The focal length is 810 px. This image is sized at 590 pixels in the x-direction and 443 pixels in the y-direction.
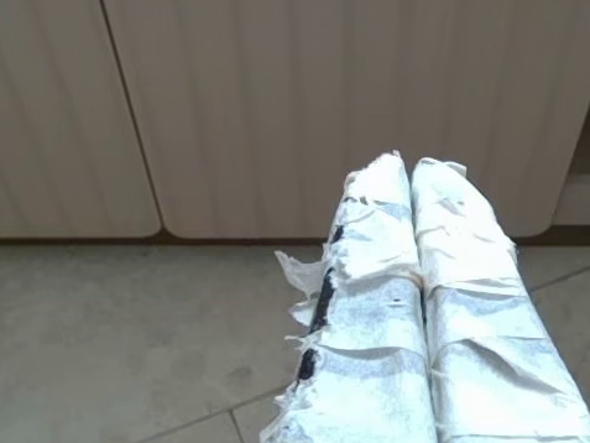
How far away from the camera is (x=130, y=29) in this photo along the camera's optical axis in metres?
0.69

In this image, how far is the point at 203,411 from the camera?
82.7 cm

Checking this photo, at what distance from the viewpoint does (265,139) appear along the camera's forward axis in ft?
2.57

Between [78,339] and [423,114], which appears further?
[78,339]

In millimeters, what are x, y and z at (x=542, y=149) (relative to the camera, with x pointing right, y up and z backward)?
(244, 70, -780)

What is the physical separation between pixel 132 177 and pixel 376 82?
0.900ft

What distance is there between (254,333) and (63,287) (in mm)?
230

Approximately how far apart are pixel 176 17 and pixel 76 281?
390 millimetres

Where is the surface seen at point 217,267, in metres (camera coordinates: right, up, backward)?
(-0.088, -0.055, -0.944)

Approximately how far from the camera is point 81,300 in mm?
925

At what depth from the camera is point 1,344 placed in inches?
35.04

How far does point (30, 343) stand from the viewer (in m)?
0.89

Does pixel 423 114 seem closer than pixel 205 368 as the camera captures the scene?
Yes

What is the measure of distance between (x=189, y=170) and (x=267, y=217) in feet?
0.35

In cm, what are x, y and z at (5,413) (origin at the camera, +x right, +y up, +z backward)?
(-29.3, -19.7, -83.5)

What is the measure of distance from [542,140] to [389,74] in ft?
0.57

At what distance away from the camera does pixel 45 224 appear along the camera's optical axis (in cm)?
90.5

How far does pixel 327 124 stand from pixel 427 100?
0.319ft

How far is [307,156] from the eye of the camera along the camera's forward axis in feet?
2.63

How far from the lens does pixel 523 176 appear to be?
81.4 cm
